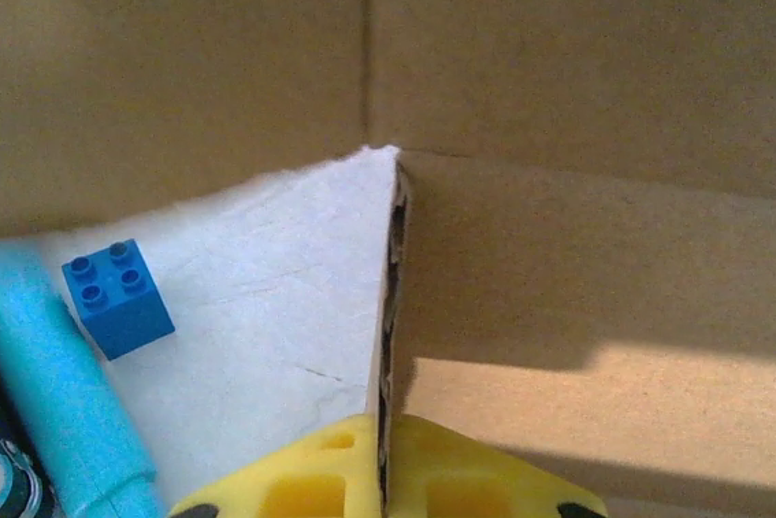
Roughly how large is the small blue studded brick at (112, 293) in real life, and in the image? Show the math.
Actual size ≈ 4.7 cm
Edges: (94, 252), (137, 346)
Size in pixels = sqrt((137 - 94)^2 + (346 - 252)^2) = 103 px
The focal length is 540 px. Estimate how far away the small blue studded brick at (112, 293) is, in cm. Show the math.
Distance from the camera = focal length * actual size / size in pixels = 540 * 4.7 / 103 = 24.6 cm
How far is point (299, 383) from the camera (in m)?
0.248
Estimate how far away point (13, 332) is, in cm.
21.4
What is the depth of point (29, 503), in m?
0.174
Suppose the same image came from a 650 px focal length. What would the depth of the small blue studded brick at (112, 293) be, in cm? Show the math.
Distance from the camera = focal length * actual size / size in pixels = 650 * 4.7 / 103 = 29.7 cm
